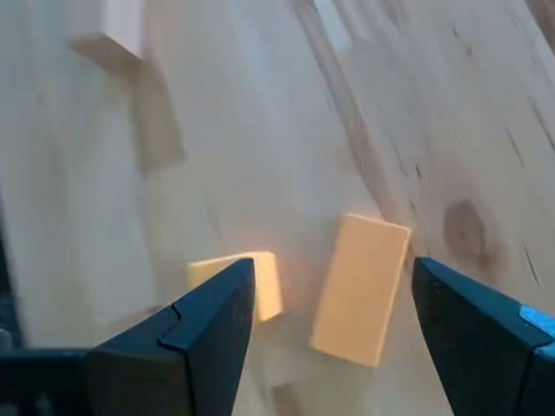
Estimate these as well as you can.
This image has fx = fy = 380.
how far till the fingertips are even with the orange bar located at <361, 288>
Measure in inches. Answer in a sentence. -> I'd say 1.4 inches.
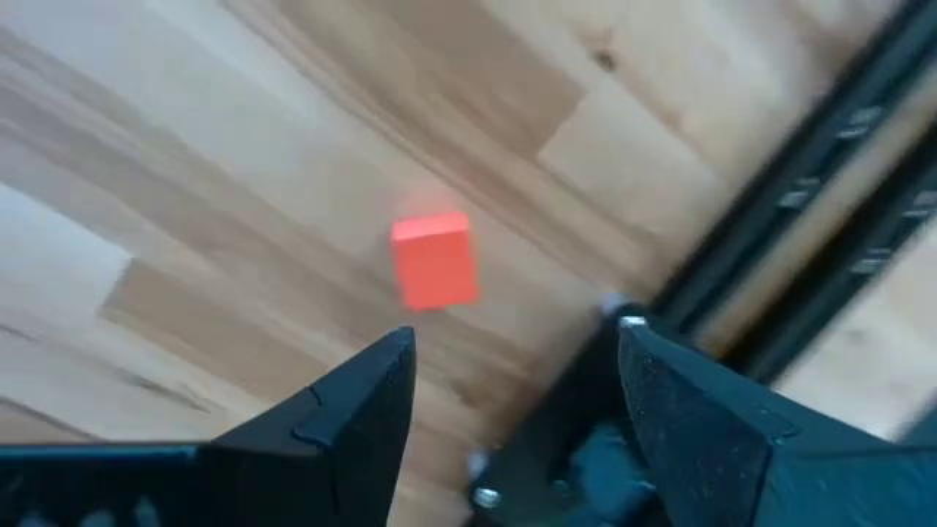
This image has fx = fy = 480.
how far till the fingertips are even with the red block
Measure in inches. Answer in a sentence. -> I'd say 2.9 inches.
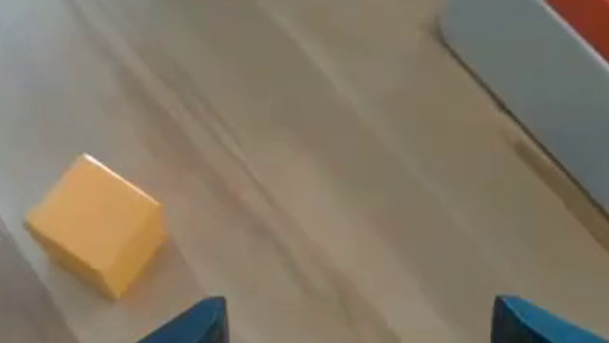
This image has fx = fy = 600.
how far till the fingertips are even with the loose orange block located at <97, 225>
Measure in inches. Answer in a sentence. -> I'd say 3.0 inches.
